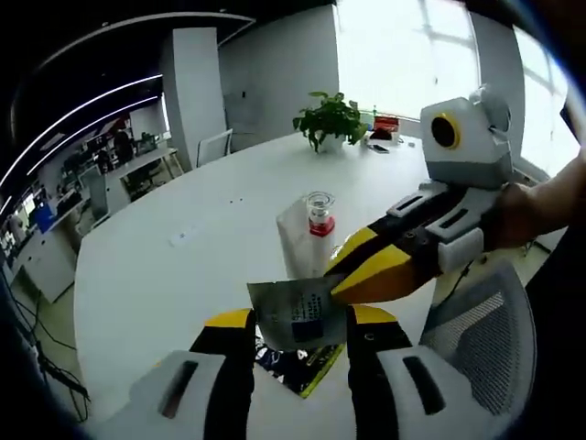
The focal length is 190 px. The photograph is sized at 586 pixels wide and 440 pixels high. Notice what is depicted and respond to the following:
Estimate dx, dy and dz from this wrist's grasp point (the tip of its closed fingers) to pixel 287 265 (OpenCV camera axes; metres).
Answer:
(-0.010, 0.009, 0.121)

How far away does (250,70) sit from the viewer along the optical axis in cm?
245.9

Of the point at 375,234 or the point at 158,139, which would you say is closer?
the point at 375,234

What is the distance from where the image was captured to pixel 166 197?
72.0cm

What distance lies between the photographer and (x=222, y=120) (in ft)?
8.615

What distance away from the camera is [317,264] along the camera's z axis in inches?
11.50

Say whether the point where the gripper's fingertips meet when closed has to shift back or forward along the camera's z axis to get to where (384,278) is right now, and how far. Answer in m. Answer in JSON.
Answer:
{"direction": "back", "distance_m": 0.032}

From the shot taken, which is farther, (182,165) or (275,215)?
(182,165)

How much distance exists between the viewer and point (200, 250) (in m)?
0.431

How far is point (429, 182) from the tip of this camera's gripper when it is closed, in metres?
0.147

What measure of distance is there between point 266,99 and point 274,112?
263 mm

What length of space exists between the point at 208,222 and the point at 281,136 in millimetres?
2722

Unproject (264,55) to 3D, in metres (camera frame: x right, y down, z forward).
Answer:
(-0.528, -2.579, 2.208)

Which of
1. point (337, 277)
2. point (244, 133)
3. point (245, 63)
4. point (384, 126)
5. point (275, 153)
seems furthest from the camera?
point (244, 133)

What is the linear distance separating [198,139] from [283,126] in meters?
1.324

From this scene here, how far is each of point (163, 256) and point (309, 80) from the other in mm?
2695

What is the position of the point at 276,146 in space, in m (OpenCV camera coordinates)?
(-0.145, -0.488, 1.229)

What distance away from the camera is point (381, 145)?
1.152 metres

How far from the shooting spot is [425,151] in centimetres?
13.0

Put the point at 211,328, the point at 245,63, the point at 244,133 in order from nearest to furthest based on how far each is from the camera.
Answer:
the point at 211,328, the point at 245,63, the point at 244,133

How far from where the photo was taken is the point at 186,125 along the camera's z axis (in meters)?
2.147

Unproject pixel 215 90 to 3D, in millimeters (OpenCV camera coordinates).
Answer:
(-1250, -1961, 2278)

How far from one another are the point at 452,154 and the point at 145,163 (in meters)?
2.525

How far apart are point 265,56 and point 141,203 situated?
113.84 inches

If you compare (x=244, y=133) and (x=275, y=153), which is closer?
(x=275, y=153)

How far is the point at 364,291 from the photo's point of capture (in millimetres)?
98

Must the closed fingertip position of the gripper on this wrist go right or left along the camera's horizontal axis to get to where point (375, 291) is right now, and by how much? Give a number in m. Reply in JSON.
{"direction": "right", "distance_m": 0.046}
